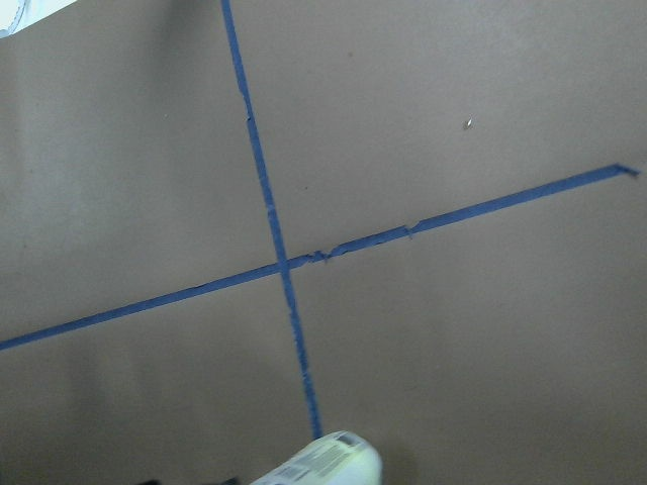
What is the distance between the camera and the spot at pixel [294, 212]?
18.3 inches.
From the camera, how far is the spot at pixel [110, 446]?
19.6 inches.
Tell me the distance from the viewpoint to the spot at pixel [495, 287].
15.8 inches.
Could you estimate how far the spot at pixel [141, 64] is from the camera?
21.4 inches.
depth from camera for the spot at pixel [52, 117]
22.7 inches.
distance camera the spot at pixel [407, 113]
17.4 inches.
